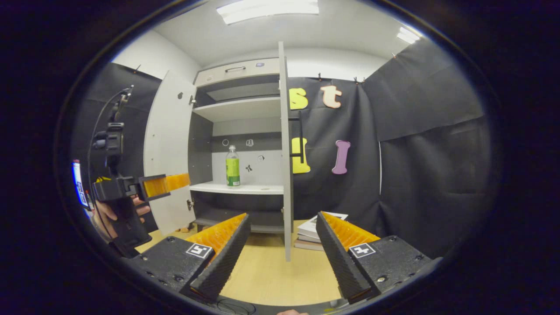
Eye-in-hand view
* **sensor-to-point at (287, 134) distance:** 30.8 centimetres
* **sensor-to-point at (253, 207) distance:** 86.5 centimetres
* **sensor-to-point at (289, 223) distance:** 31.5 centimetres
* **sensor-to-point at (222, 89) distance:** 66.2 centimetres
